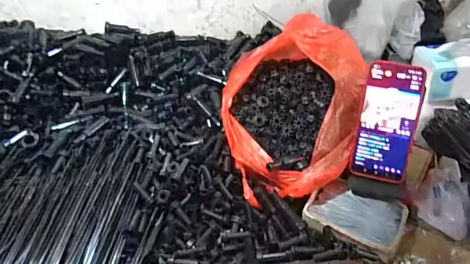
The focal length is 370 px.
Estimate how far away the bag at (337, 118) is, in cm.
57.0
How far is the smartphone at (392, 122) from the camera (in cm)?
51.0
